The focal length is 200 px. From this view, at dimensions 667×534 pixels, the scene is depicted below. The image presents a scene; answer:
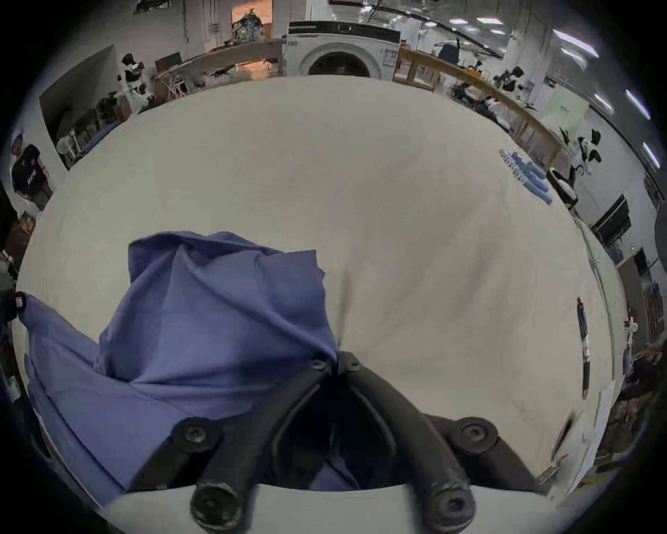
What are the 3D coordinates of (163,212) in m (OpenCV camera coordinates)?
(-0.163, -0.052, 0.138)

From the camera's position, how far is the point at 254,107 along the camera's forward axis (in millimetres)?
253

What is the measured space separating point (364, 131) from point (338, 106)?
4.36 inches

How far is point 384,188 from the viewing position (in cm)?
16.2

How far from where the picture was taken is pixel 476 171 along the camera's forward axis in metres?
0.207

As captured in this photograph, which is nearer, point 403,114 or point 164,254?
point 164,254

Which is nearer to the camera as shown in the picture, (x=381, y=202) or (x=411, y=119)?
(x=381, y=202)

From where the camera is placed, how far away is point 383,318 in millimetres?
113

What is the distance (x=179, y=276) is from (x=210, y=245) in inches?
1.09

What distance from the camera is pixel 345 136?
8.02 inches

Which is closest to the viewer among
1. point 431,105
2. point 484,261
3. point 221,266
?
point 221,266

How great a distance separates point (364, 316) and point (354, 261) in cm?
3.6

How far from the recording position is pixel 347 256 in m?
0.129

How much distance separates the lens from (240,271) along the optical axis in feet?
0.306

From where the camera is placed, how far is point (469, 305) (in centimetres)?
11.9

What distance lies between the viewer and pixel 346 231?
0.139 m

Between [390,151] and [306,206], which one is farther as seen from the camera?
[390,151]

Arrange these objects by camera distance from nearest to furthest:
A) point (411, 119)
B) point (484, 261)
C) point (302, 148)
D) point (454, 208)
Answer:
point (484, 261), point (454, 208), point (302, 148), point (411, 119)

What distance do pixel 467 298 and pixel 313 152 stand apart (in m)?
0.193

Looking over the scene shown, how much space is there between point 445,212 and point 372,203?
0.230 feet

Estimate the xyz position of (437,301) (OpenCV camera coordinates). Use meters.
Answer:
(0.069, 0.023, 0.119)

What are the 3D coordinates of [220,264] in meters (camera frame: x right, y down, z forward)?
(-0.061, -0.001, 0.095)

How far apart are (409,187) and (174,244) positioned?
0.196m
